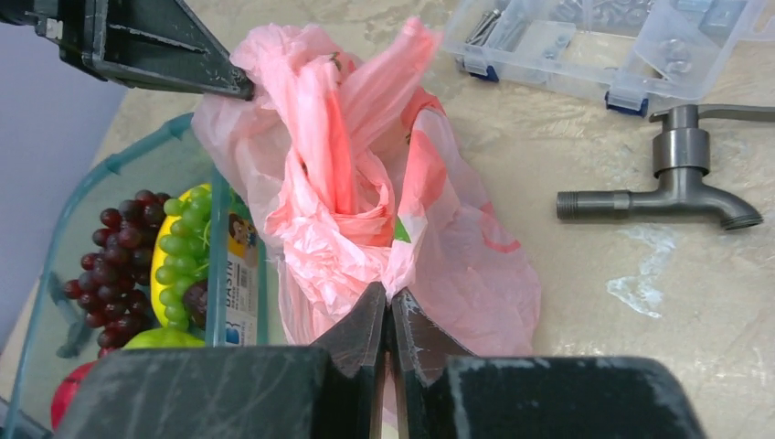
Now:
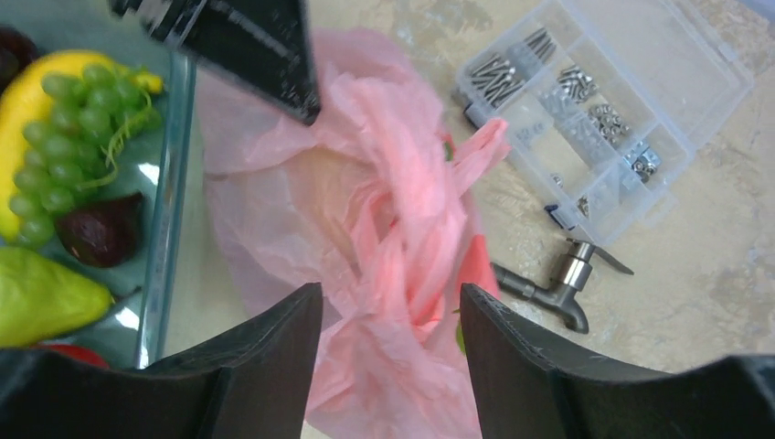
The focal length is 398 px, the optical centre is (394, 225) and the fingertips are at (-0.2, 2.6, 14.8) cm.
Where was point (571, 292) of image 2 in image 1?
[692, 174]
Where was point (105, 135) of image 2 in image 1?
[202, 228]
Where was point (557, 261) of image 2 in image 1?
[653, 152]
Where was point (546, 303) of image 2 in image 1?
[659, 206]
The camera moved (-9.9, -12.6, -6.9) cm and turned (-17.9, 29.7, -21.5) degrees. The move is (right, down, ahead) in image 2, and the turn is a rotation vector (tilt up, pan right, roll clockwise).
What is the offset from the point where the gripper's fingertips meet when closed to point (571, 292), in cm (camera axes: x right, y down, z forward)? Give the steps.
Same point in image 1: (692, 174)
Lens distortion: small
Without the rotation = (692, 174) rotated by (17.9, -29.7, 21.5) degrees = (473, 127)
Shift in y = 127 − 292 = -165 px
Pixels from centre = 127 − 225 = -98 px
Depth = (focal length × move down − pixels from centre × move ahead) ÷ shift = (398 × (-12.6) − (-98) × (-6.9)) ÷ (-165) = (-5014.8 − 676.2) ÷ (-165) = -5691 ÷ (-165) = 34.5 cm
Right of the camera = (x − centre x) × depth ÷ focal length = (571 − 394) × 34.5 ÷ 398 = 15.3 cm
Down from the camera = (y − centre y) × depth ÷ focal length = (292 − 225) × 34.5 ÷ 398 = 5.8 cm
Offset = (right, down, depth) − fingertips = (15.3, 5.8, 34.5) − (-0.2, 2.6, 14.8) = (15.5, 3.2, 19.7) cm
Between the fingers? no
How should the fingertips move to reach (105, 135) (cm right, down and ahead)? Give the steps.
Same point in image 1: (202, 228)
Lens distortion: small
Without the rotation = (202, 228) rotated by (17.9, -29.7, 21.5) degrees = (-172, -126)
Shift in x = -172 − 105 = -277 px
Pixels from centre = -172 − 394 = -566 px
Depth = (focal length × move right − pixels from centre × move ahead) ÷ shift = (398 × (-9.9) − (-566) × (-6.9)) ÷ (-277) = (-3940.2 − 3905.4) ÷ (-277) = -7845.6 ÷ (-277) = 28.3 cm
Right of the camera ≈ -20.9 cm
Down from the camera ≈ -6.4 cm
Offset = (right, down, depth) − fingertips = (-20.9, -6.4, 28.3) − (-0.2, 2.6, 14.8) = (-20.7, -9.0, 13.5) cm
Between the fingers? no
